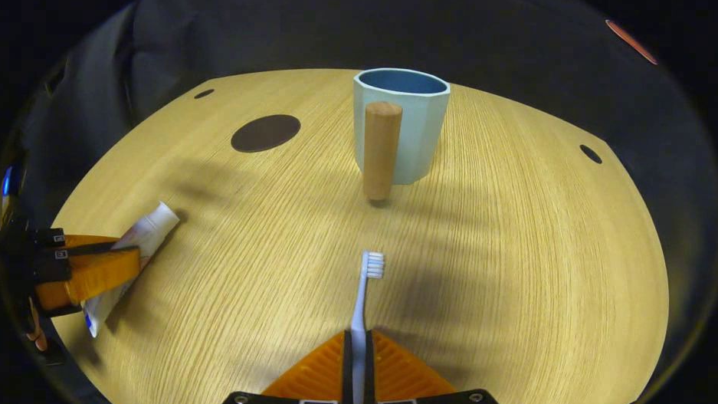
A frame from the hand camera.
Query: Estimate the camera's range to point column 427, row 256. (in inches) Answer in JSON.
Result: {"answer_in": 6.7}
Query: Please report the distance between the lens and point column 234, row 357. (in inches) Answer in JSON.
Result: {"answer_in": 4.5}
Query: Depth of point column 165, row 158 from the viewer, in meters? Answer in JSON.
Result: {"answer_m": 0.275}
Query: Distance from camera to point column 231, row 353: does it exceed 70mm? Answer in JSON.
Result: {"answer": true}
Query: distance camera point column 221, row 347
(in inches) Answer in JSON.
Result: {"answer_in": 4.7}
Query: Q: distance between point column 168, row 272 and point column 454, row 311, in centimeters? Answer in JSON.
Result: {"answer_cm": 23.2}
